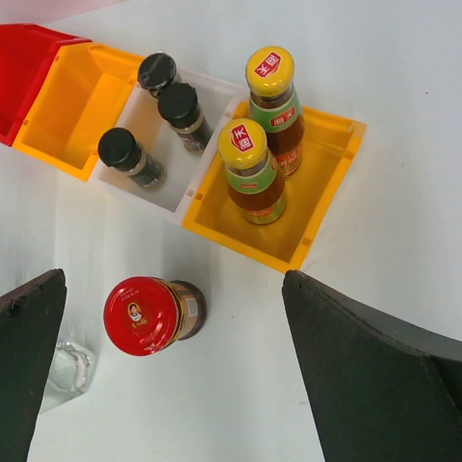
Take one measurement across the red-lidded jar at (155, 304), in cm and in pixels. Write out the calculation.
Actual size ≈ 5.9 cm
Endpoints: (155, 278), (155, 351)
Apparent size = 351 - 278 = 73 px
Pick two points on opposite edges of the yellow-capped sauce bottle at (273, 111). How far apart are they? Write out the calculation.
Actual size ≈ 4.0 cm
Endpoints: (250, 115), (300, 107)
Apparent size = √((300 - 250)² + (115 - 107)²) = 51 px
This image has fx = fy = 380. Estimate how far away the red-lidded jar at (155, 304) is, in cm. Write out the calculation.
Depth = focal length · actual size / apparent size = 380 · 5.9 / 73 = 30.7 cm
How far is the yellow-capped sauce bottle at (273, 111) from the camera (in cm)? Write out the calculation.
Depth = focal length · actual size / apparent size = 380 · 4.0 / 51 = 29.8 cm
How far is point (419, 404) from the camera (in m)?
0.066
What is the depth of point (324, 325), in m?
0.108
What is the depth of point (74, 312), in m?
0.479
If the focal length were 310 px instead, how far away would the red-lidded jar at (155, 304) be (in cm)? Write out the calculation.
Depth = focal length · actual size / apparent size = 310 · 5.9 / 73 = 25.1 cm
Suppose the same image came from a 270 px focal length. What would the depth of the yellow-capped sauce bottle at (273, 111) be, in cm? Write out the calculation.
Depth = focal length · actual size / apparent size = 270 · 4.0 / 51 = 21.2 cm
